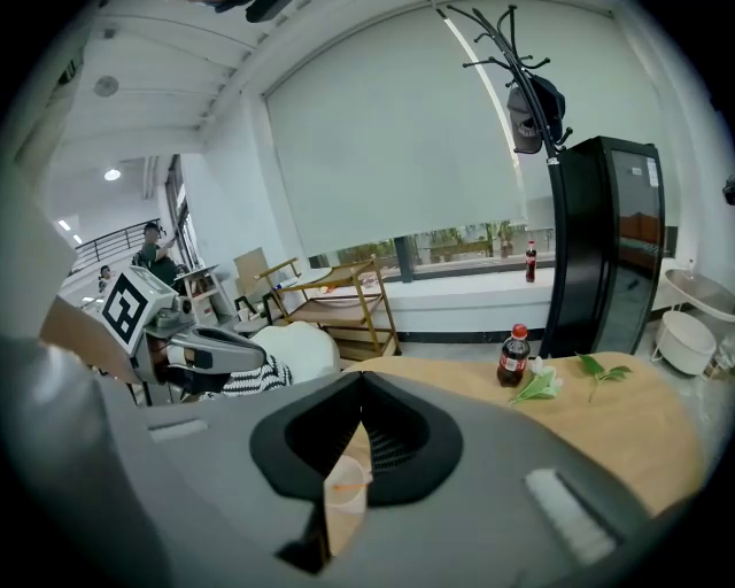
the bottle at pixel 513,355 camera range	272 mm
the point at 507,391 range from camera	292 mm
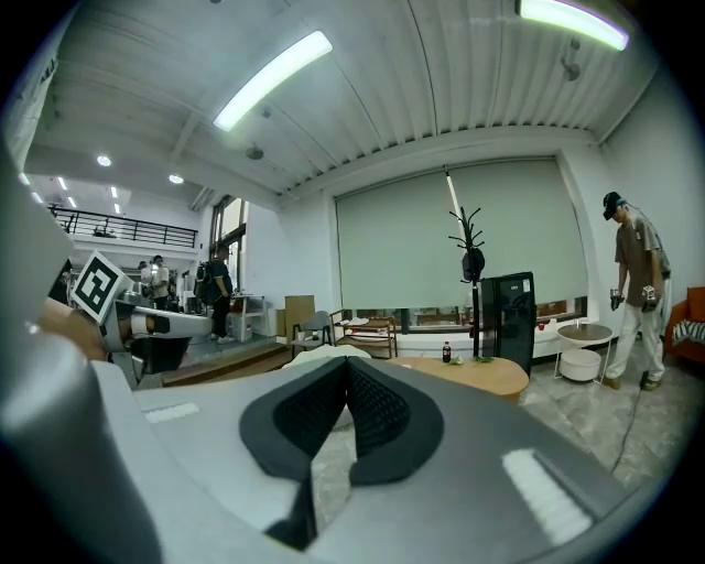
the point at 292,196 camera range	2548 mm
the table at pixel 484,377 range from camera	743 mm
